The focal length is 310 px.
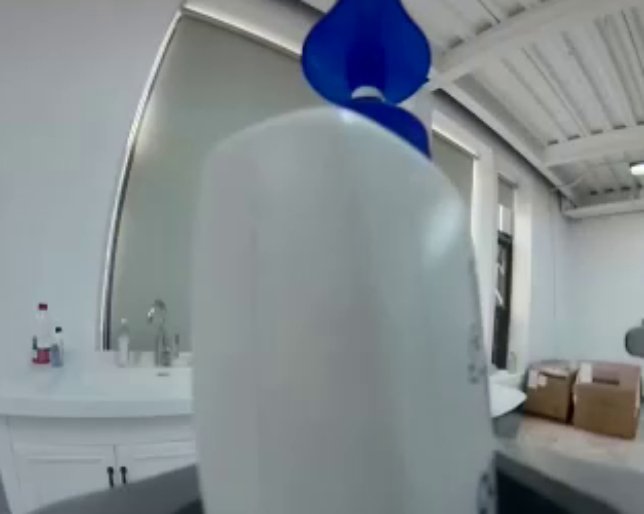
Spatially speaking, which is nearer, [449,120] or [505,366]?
[449,120]

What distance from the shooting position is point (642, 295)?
242.4cm

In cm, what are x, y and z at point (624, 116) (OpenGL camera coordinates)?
(258.3, 135.1, -184.8)

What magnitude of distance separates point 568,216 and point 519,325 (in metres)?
1.870

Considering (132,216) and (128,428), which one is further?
(132,216)

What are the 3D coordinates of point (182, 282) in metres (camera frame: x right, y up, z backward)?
(-0.658, -0.113, -1.436)

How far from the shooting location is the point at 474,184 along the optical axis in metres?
2.586

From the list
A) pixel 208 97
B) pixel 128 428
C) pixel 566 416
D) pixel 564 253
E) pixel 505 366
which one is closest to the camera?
pixel 128 428

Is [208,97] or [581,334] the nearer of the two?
[208,97]

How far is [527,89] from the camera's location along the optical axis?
2.028m

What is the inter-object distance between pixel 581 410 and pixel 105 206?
3.494 meters

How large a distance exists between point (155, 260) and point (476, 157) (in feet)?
8.725

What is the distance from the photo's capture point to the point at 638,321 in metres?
2.409

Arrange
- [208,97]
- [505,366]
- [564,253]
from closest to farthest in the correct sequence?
[208,97]
[505,366]
[564,253]

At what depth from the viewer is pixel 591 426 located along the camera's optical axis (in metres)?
1.784

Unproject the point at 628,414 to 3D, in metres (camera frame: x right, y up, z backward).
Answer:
(2.398, -1.244, -1.538)

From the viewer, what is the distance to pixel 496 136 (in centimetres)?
253.8

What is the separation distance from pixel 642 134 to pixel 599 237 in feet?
5.197

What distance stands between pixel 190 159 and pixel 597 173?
13.814 feet

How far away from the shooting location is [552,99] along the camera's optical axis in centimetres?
203.8

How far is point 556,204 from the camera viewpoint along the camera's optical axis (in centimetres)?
320.1

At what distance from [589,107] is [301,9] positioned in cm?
243.6

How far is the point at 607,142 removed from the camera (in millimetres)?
2117
